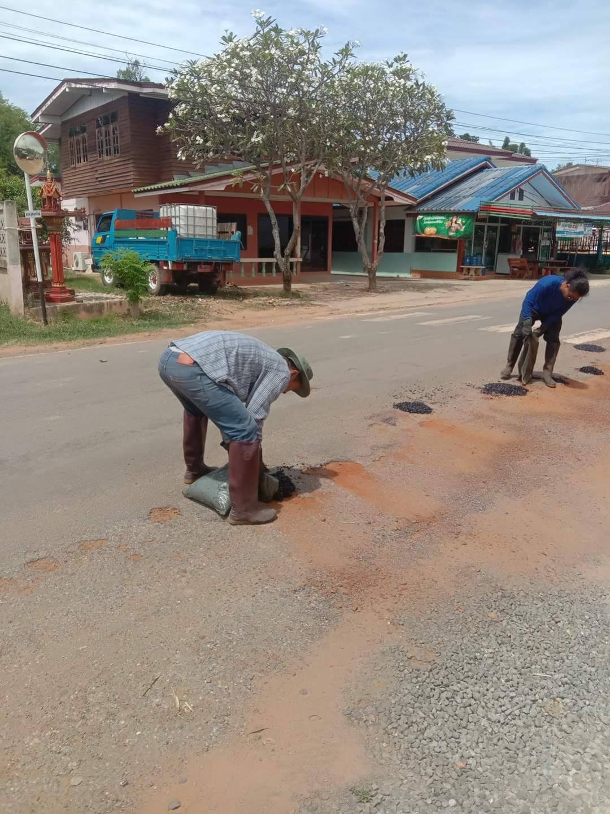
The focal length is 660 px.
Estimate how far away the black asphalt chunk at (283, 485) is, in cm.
460.5
